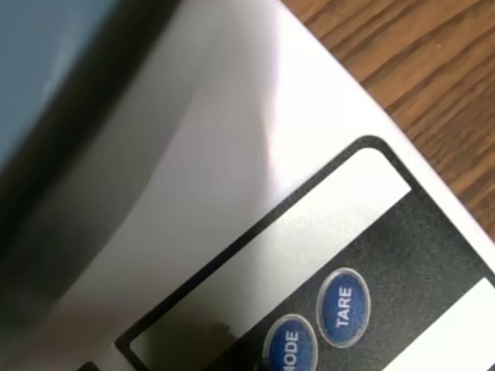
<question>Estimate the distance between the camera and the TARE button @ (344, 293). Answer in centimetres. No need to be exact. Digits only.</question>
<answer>10</answer>
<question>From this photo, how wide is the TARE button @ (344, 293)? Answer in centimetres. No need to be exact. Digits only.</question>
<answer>1</answer>
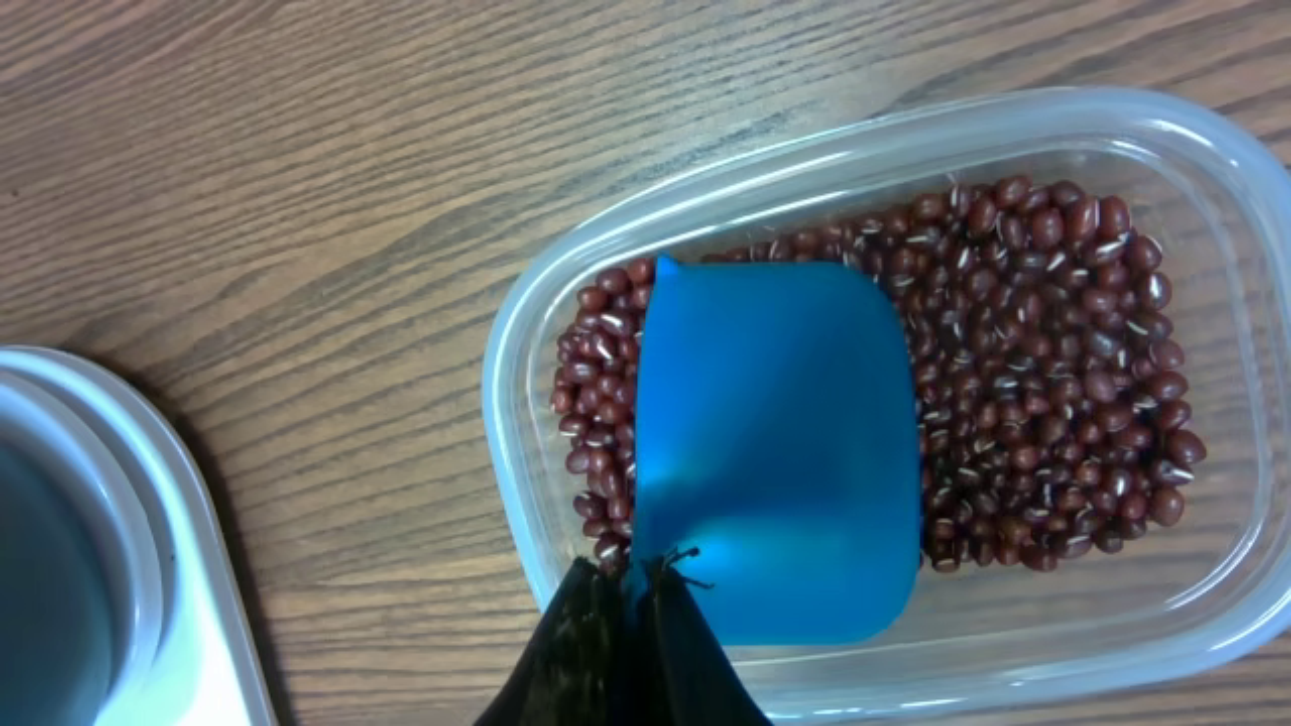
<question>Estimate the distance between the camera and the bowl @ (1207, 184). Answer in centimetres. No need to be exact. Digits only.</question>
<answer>12</answer>
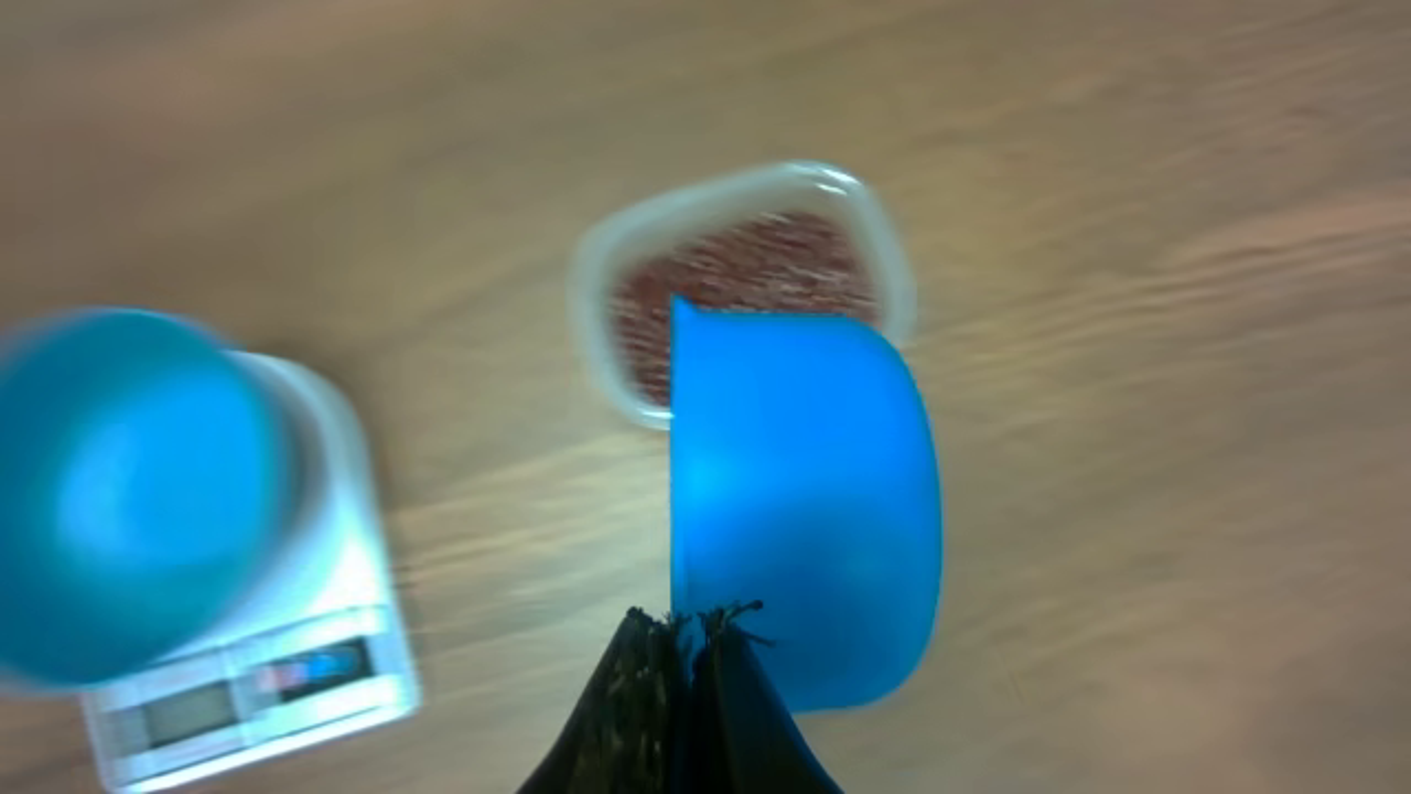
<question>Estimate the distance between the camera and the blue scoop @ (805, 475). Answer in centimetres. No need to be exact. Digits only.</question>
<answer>11</answer>
